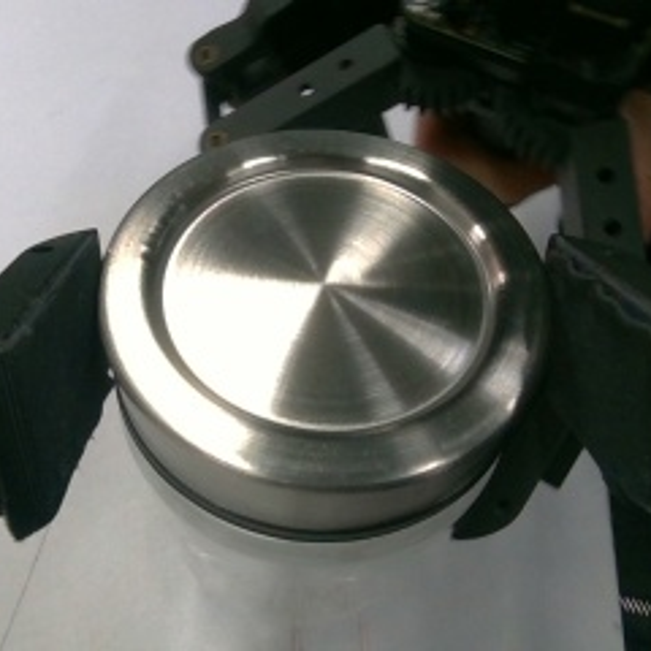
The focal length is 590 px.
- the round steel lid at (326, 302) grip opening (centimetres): 6.5
